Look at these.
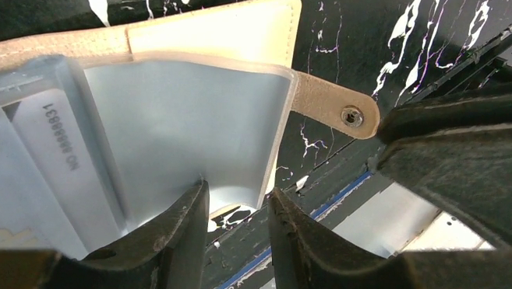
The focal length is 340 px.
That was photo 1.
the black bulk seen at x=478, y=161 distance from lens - 9cm
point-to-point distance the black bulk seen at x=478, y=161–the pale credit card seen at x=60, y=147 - 11cm
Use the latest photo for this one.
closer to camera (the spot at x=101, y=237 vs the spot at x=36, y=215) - the spot at x=36, y=215
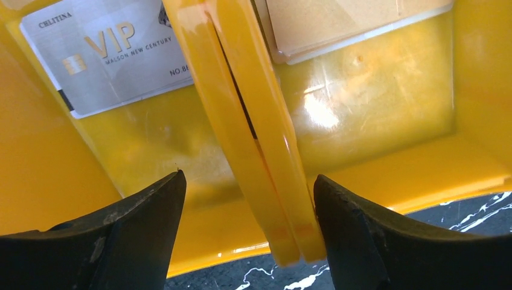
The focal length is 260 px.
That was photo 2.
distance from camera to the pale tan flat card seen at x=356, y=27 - 13cm
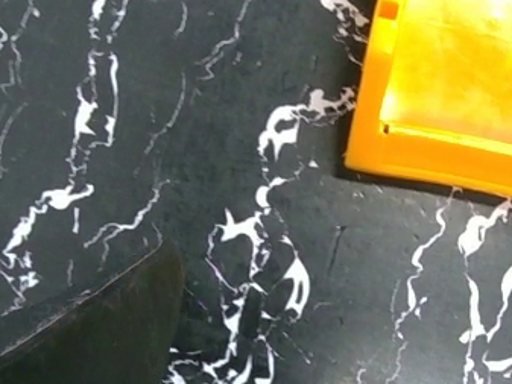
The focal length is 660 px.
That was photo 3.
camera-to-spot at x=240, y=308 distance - 32cm
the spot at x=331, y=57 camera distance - 32cm
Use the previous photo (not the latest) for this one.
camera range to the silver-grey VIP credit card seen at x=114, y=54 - 14cm
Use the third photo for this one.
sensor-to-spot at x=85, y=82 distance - 33cm
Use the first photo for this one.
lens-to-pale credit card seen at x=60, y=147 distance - 9cm
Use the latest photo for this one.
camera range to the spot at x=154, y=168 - 32cm
